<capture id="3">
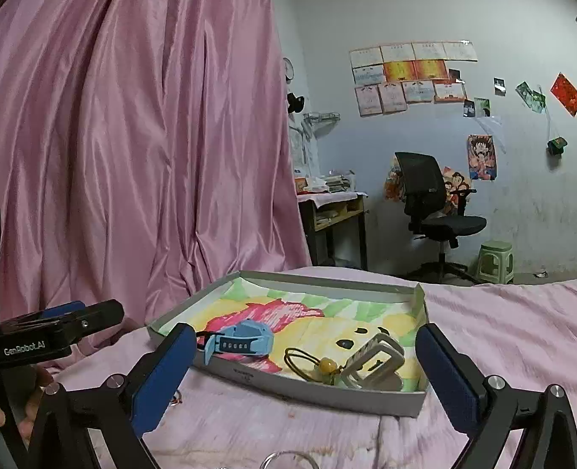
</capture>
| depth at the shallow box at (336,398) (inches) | 8.0 |
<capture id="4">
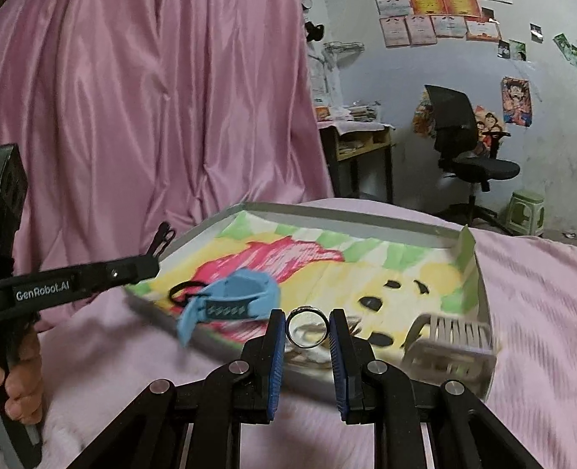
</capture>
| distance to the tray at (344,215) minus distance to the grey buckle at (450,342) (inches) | 9.8 |
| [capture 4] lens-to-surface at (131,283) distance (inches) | 6.1 |
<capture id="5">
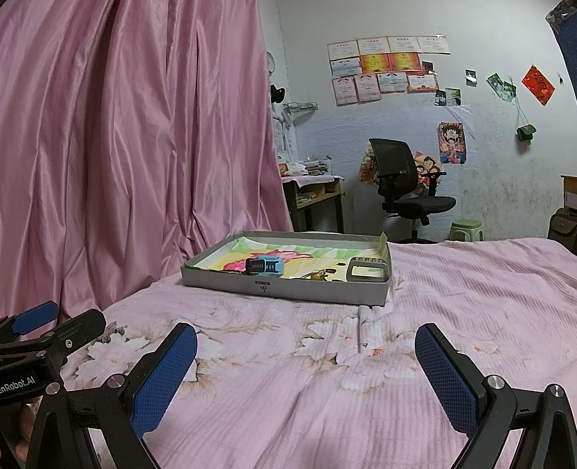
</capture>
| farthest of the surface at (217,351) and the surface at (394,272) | surface at (394,272) |
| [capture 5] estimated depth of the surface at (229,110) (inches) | 49.0 |
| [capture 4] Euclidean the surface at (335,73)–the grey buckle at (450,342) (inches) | 86.1 |
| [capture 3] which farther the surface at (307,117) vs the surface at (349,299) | surface at (307,117) |
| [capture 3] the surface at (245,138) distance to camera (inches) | 46.2 |
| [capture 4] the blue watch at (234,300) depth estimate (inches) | 7.5 |
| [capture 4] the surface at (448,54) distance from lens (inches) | 51.1 |
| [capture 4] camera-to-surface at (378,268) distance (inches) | 11.1 |
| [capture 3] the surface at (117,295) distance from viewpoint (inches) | 17.4 |
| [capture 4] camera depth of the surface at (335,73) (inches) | 70.8 |
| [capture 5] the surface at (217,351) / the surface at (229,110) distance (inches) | 51.0 |
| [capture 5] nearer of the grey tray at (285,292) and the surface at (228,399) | surface at (228,399) |
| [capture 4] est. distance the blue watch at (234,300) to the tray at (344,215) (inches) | 9.0 |
